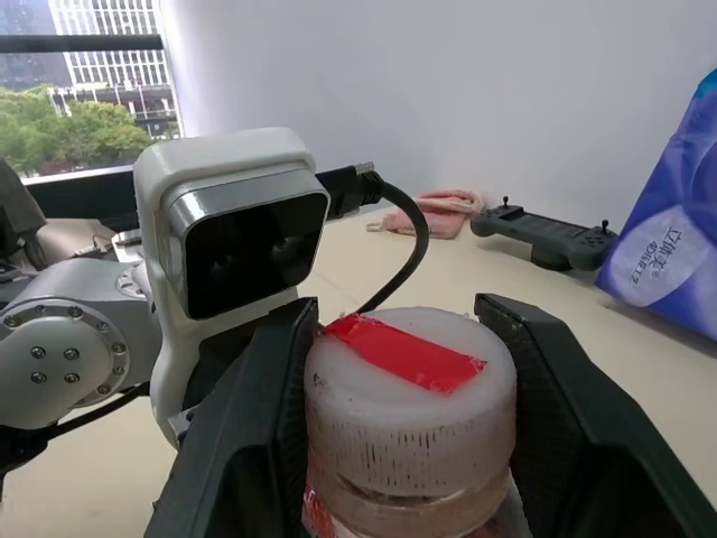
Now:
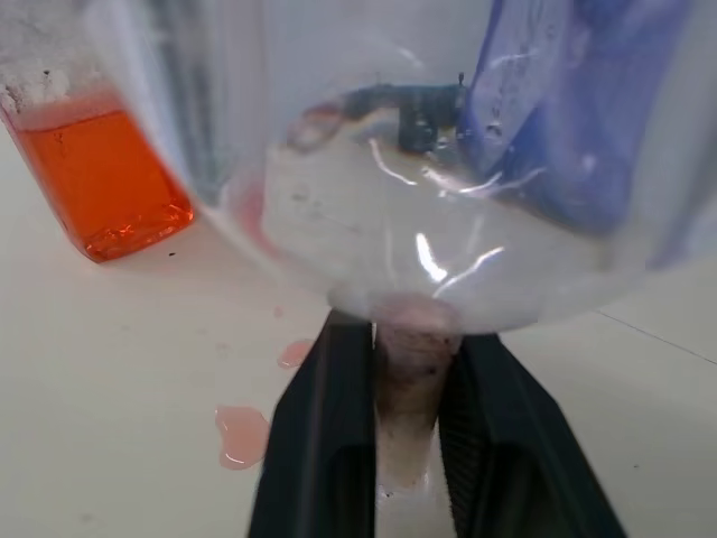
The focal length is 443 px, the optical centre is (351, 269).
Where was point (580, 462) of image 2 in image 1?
on the gripper
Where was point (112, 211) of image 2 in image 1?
hidden
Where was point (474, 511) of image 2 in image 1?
on the gripper
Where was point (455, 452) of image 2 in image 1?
on the gripper
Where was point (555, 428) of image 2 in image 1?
on the gripper
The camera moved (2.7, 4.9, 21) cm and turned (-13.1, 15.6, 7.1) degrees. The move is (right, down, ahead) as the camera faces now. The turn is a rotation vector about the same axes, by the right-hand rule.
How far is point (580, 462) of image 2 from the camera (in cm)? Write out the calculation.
In image 1: it moves with the camera, so can't triangulate
Depth by eye ~ 6.2 cm
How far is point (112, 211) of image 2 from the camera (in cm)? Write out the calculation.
In image 1: hidden, so can't triangulate
Depth by eye ~ 19.5 cm
